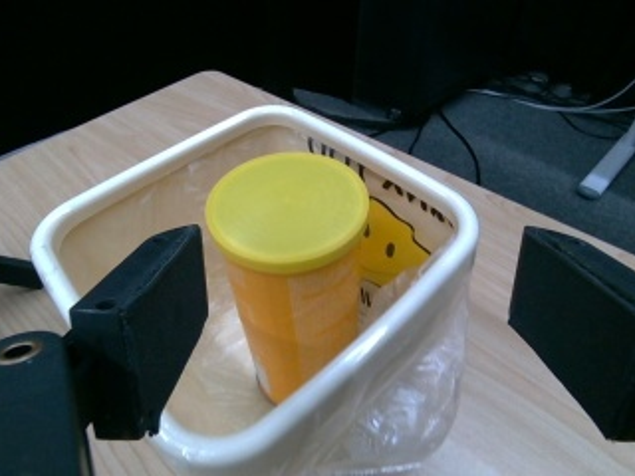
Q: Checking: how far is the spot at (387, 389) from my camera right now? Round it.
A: About 7 inches.
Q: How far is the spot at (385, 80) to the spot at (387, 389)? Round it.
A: About 58 inches.
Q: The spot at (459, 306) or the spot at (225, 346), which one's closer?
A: The spot at (459, 306).
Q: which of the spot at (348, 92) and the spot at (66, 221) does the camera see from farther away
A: The spot at (348, 92).
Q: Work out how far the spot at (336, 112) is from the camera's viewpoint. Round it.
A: About 63 inches.
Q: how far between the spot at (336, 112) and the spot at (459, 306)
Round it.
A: About 59 inches.
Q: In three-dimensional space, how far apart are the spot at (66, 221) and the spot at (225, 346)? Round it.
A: About 6 inches.
